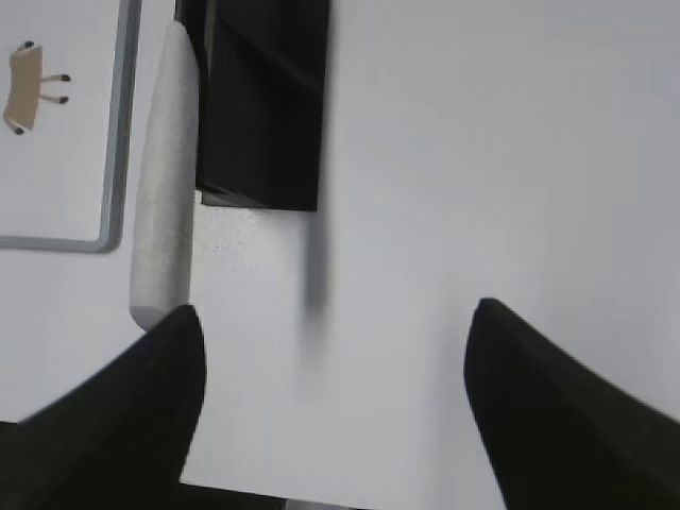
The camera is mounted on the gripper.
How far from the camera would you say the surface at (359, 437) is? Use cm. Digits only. 33.1
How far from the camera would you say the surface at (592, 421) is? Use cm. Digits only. 7.3
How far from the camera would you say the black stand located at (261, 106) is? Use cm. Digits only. 30.5
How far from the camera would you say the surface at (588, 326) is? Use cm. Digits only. 31.9
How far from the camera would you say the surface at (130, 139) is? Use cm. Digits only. 36.0
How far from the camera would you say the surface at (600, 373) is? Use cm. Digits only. 31.7
